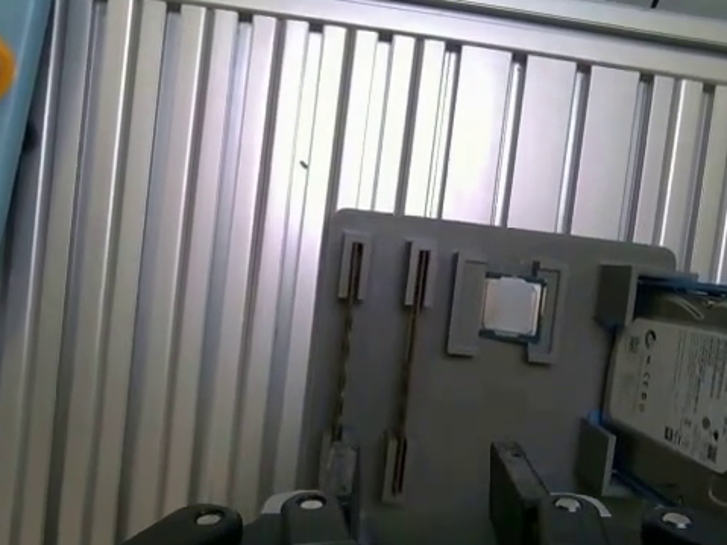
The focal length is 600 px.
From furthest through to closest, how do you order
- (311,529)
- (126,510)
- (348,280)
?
(126,510) → (348,280) → (311,529)

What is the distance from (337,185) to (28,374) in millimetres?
207

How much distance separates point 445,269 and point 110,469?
0.741 feet

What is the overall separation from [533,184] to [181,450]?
25.8 centimetres

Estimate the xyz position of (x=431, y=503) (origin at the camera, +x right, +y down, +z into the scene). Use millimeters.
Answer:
(40, 136, 346)

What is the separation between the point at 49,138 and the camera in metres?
0.340

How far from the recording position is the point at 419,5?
35.2 cm

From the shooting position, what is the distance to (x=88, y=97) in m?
0.344

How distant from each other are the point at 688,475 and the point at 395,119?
0.781 feet

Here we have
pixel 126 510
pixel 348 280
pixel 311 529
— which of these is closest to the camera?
pixel 311 529

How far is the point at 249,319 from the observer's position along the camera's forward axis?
348 millimetres

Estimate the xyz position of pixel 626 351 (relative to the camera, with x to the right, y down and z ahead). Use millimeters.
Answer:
(146, 44, 327)

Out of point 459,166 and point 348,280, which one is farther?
point 459,166

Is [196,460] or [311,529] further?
[196,460]

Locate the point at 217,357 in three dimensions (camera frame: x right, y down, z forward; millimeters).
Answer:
(-84, 49, 348)

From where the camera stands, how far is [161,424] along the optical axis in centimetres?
34.7

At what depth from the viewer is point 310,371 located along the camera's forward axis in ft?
1.136

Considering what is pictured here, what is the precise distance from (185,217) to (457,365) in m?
0.177

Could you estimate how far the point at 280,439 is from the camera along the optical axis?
1.148 ft

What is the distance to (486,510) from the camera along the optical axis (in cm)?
34.7

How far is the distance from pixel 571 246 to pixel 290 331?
17.1 cm

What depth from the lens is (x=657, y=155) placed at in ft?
1.166

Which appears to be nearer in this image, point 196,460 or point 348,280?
point 348,280
